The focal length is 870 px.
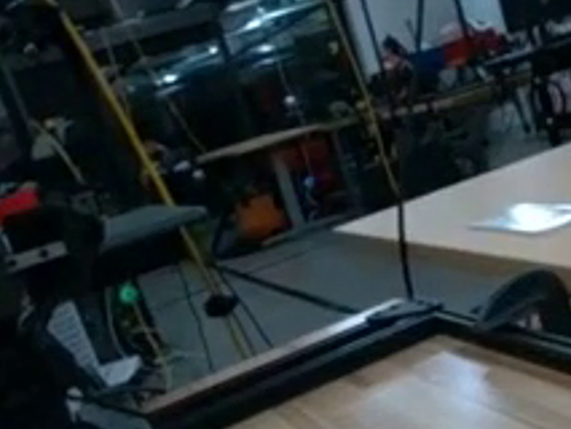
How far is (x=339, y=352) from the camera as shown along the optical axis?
80.1 centimetres

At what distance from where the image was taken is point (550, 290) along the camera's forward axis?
74.0 centimetres

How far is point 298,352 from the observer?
84.8 cm

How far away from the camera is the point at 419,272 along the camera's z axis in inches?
43.67

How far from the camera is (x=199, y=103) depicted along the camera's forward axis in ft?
19.367

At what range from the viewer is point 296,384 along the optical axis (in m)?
0.777

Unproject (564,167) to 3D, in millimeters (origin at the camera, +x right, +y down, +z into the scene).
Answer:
(427, -72, 1303)

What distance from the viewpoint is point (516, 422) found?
0.564 metres

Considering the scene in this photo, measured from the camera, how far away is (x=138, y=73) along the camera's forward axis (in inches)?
229.68

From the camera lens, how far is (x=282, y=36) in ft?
19.348
